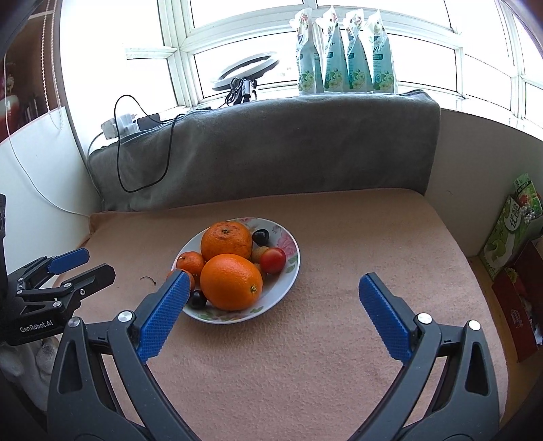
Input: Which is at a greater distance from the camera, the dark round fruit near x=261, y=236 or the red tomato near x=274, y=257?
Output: the dark round fruit
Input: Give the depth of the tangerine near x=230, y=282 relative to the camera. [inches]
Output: around 8 inches
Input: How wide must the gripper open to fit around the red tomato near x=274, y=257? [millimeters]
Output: around 31 millimeters
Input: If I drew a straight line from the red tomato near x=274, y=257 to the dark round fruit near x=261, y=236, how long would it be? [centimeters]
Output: around 5 centimeters
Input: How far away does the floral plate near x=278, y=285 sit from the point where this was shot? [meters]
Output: around 0.24 meters
